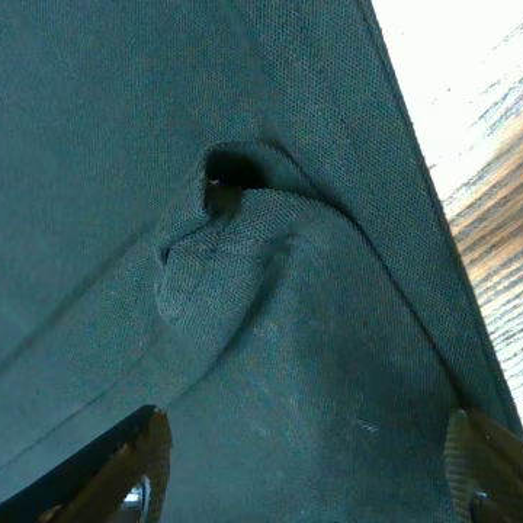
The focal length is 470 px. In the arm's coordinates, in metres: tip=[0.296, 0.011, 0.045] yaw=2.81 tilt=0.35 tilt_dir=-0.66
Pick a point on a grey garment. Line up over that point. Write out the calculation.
Grey garment: pixel (41, 111)
Going straight down, the gripper lands at: (366, 321)
Gap right in the image ≈ -0.121 m
Gap up in the image ≈ 0.062 m
Image right, in the arm's axes = (cos(yaw), sin(yaw)) = (cos(2.81), sin(2.81)) = (-0.946, 0.326)
Image up, in the arm's axes = (-sin(yaw), cos(yaw)) = (-0.326, -0.946)
Move = gap right · image right + gap up · image up = -0.121 · (-0.946, 0.326) + 0.062 · (-0.326, -0.946) = (0.094, -0.098) m
Target = tip + move = (0.296, 0.011) + (0.094, -0.098) = (0.390, -0.087) m
Length of the move = √(0.094² + (-0.098)²) = 0.136 m
Already lined up (within 0.02 m)? 0.136 ≥ 0.02, so no
